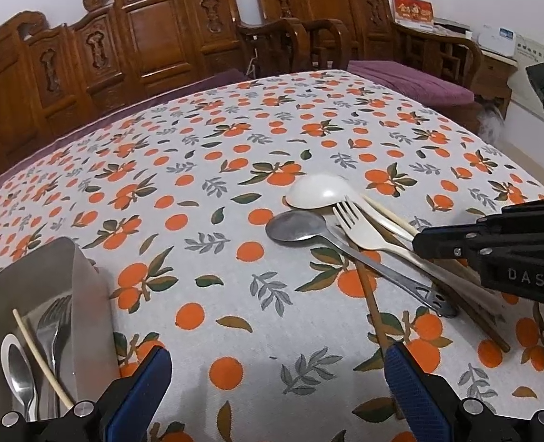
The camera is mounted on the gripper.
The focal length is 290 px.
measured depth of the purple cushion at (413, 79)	91.8 cm
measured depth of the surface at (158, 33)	96.3 cm
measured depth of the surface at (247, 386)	14.7 cm
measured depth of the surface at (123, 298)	20.0 cm
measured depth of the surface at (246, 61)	108.9 cm
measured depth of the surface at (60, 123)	94.7 cm
